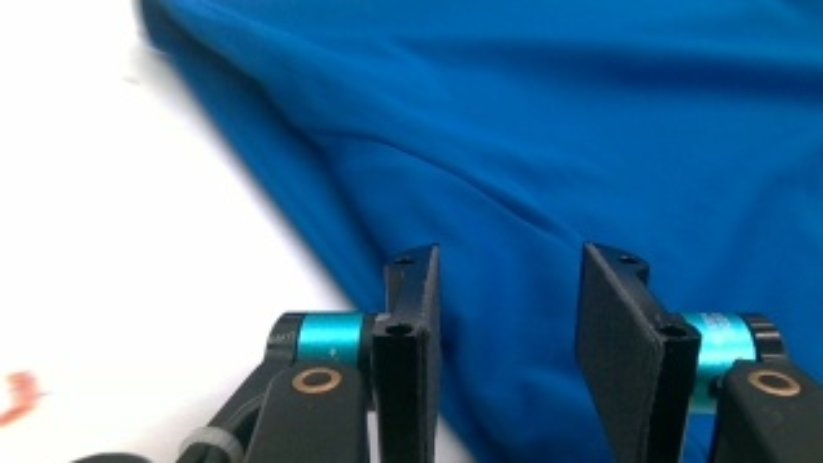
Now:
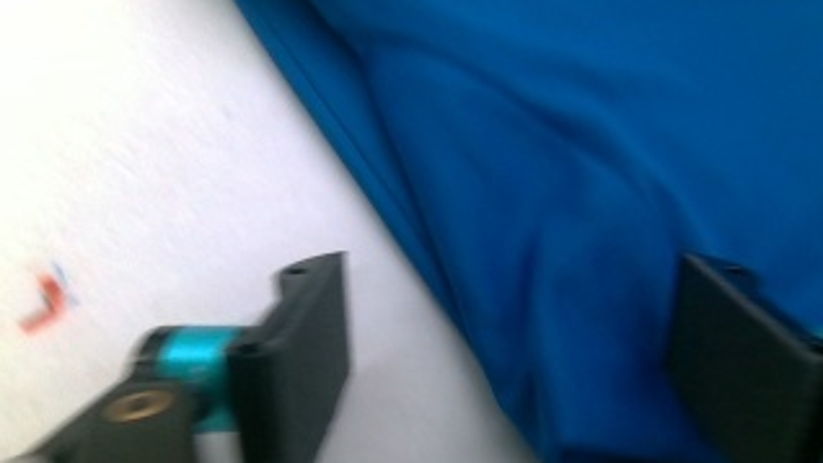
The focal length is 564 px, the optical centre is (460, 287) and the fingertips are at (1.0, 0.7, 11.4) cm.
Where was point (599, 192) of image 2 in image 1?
[542, 256]
